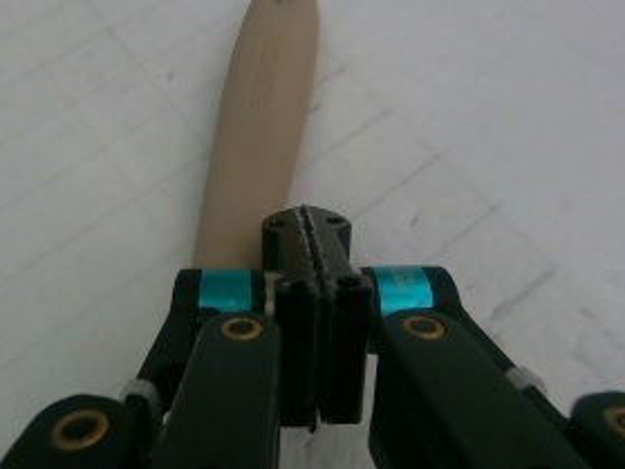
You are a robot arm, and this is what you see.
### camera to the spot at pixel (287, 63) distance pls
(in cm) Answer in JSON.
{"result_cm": 13.1}

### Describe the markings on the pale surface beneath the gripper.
It has faint, thin grey lines and a few darker smudges.

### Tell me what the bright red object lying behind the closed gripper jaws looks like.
It's not red; it's tan, long and smooth.

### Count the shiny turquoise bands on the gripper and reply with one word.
Two

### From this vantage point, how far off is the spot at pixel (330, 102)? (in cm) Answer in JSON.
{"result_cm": 14.1}

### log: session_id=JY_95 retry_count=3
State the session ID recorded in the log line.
The session ID is JY_95.

